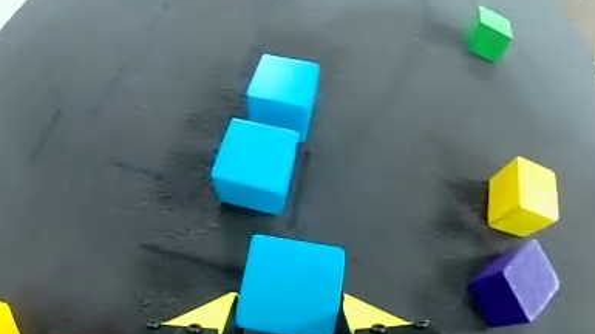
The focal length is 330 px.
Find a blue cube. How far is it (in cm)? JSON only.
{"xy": [292, 279], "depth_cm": 9.5}
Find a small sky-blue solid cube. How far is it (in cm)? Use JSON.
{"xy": [255, 160], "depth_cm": 13.3}
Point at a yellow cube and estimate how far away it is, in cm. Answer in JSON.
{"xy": [523, 206], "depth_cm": 12.8}
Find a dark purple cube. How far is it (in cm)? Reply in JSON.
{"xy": [512, 289], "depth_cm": 11.0}
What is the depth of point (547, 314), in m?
0.130
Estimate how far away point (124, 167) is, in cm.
16.2
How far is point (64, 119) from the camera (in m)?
0.175
